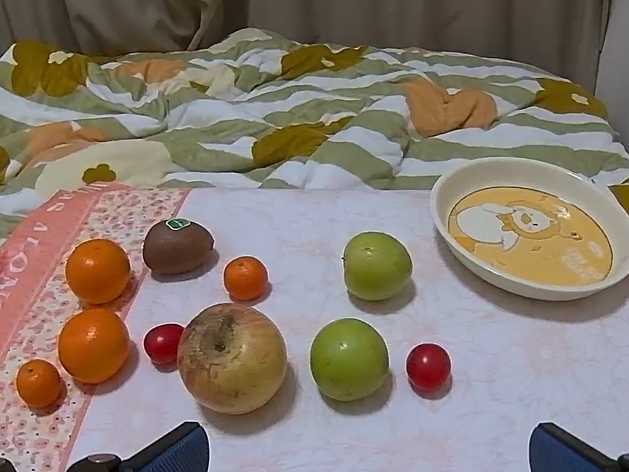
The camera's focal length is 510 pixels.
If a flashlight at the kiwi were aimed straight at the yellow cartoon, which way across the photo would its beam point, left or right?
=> right
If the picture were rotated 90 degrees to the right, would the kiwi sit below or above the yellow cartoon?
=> above
